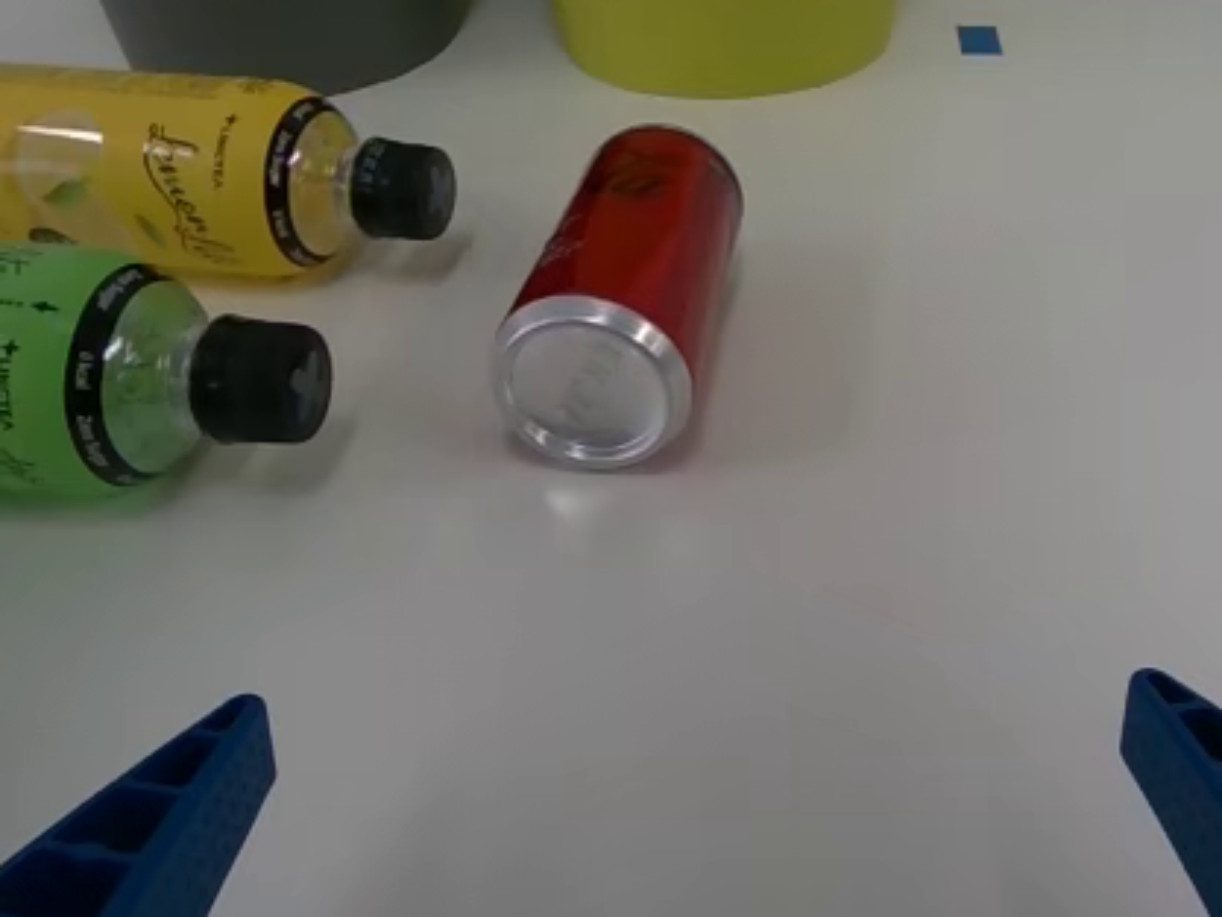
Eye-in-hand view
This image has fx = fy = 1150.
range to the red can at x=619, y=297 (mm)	275
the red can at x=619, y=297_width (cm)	5
